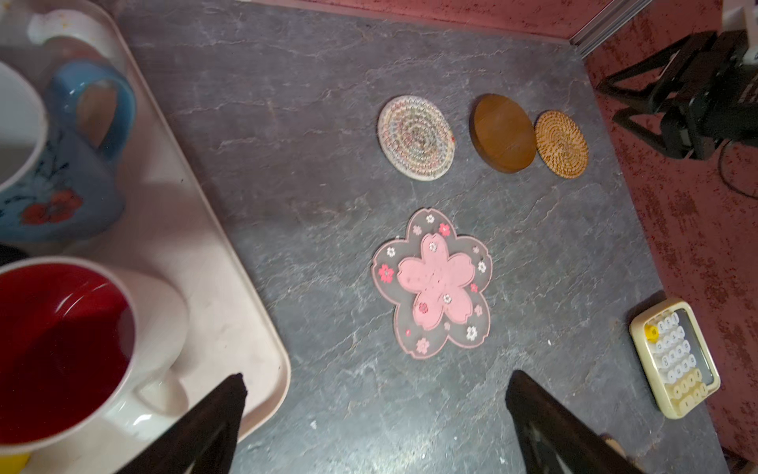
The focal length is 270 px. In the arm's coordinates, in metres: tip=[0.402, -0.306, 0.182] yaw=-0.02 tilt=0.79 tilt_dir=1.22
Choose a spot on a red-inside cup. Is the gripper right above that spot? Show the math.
Red-inside cup: pixel (65, 348)
Spot straight below the gripper: (316, 343)
Gap right in the picture: about -0.177 m
Gap up in the picture: about 0.003 m
Picture right, in the arm's axes = (cos(yaw), sin(yaw)) = (cos(-0.02), sin(-0.02)) = (1.000, -0.020)
Picture up, in the arm's axes = (-sin(yaw), cos(yaw)) = (0.020, 1.000)
Move = gap right * picture right + gap up * picture up = -0.177 * (1.000, -0.020) + 0.003 * (0.020, 1.000) = (-0.177, 0.007) m
Goal = tip + move = (0.402, -0.306) + (-0.177, 0.007) = (0.225, -0.299) m
Distance to move = sqrt((-0.177)^2 + 0.007^2) = 0.177 m
Lined up (within 0.02 m)? 0.177 >= 0.02, so no
